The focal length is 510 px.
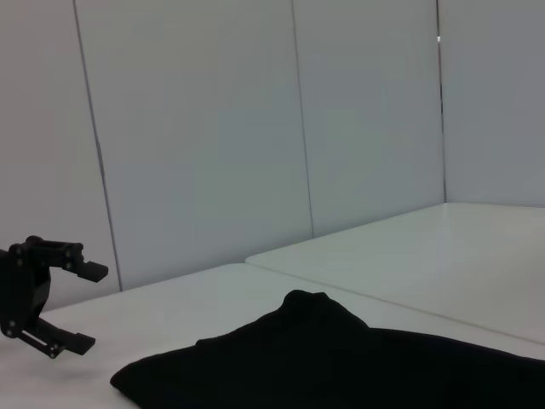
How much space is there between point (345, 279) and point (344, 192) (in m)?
0.35

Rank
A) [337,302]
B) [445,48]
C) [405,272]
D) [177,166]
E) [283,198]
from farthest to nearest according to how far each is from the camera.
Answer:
1. [445,48]
2. [283,198]
3. [177,166]
4. [405,272]
5. [337,302]

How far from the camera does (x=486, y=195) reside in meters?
1.14

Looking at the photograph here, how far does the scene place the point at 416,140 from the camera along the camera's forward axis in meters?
1.15

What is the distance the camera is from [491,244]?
0.82 metres

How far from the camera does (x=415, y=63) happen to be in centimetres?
111.5

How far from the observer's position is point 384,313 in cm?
58.0

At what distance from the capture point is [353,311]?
0.59m

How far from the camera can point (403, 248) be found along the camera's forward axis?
85.8cm

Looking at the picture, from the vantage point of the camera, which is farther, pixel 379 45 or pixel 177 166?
pixel 379 45

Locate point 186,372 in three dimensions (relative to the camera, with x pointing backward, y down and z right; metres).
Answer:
(-0.468, 0.151, -0.082)

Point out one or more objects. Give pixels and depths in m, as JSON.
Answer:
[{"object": "shirt", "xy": [341, 359], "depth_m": 0.470}, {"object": "pale panelled wall", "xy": [213, 128], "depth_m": 0.864}]

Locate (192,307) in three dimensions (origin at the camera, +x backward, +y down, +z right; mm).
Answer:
(-675, 132, -111)

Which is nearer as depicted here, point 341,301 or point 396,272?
point 341,301

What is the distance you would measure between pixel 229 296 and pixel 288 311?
145mm

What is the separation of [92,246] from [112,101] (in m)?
0.22

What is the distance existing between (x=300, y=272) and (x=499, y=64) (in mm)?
628

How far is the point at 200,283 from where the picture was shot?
78.4cm
